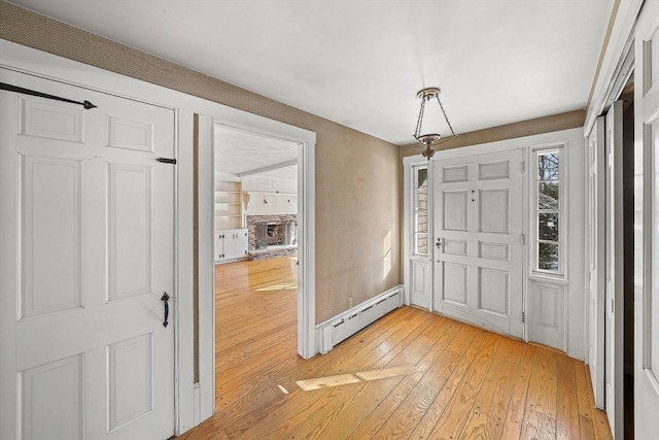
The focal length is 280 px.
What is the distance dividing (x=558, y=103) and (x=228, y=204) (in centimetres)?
740

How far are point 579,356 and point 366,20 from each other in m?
3.39

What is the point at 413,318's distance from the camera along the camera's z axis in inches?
142

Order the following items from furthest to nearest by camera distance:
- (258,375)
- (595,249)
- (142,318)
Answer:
(258,375), (595,249), (142,318)

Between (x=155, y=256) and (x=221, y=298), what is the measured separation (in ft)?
10.2

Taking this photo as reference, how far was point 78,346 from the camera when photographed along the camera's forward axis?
1.48 m

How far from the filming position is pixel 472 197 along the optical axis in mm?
3365

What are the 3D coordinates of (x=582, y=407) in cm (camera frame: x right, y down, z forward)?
(182, 135, 202)

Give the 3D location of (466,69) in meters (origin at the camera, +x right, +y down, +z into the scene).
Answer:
(0.92, -1.01, 1.88)

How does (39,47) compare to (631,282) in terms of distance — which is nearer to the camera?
(39,47)

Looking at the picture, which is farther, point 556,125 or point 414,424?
point 556,125

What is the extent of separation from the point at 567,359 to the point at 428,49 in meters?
3.04

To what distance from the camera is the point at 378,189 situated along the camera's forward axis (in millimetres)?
3684

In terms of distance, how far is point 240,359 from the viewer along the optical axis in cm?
274

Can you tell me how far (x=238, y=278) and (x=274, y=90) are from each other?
458 centimetres

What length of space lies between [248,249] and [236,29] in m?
7.32

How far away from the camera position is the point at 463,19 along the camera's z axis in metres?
1.38

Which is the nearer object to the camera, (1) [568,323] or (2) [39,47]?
(2) [39,47]

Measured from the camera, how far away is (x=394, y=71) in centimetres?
191

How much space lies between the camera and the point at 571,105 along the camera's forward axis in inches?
99.0

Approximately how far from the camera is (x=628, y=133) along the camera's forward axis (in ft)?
6.39

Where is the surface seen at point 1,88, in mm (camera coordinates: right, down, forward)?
(-1448, -582, 1235)

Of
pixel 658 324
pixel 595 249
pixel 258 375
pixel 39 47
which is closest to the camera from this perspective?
pixel 658 324
